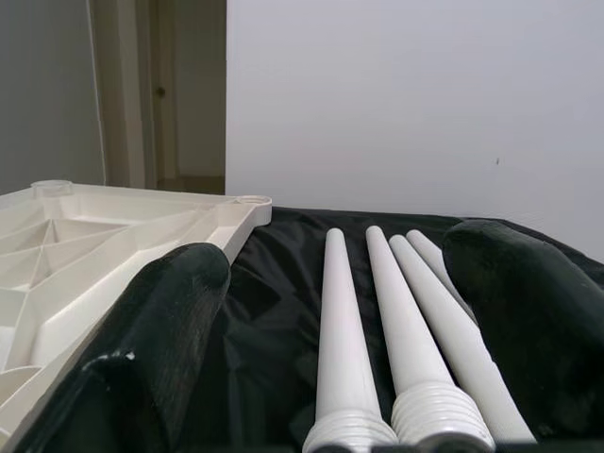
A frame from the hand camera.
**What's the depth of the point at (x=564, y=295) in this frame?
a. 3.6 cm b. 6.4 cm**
b

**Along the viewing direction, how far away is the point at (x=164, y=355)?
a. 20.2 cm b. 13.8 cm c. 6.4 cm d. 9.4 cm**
c

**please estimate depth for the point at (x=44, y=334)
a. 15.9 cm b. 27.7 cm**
b

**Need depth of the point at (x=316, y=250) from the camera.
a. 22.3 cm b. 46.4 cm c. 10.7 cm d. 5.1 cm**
b

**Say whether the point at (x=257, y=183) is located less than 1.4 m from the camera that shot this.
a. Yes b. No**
a

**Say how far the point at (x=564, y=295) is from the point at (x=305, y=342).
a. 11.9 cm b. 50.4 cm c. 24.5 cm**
c

